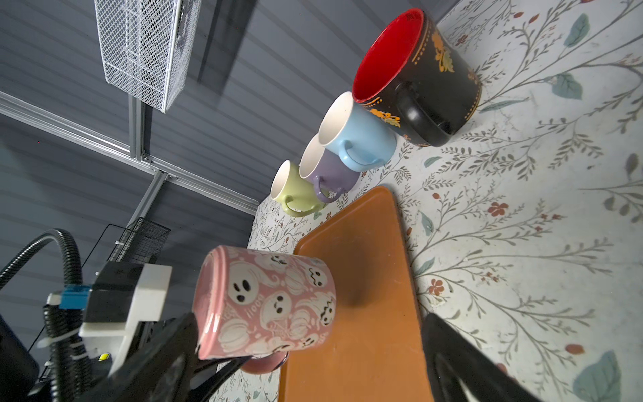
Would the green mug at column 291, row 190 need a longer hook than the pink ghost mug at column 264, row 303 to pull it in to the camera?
Yes
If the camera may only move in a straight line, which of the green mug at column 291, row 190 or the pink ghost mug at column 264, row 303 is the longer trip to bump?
The green mug
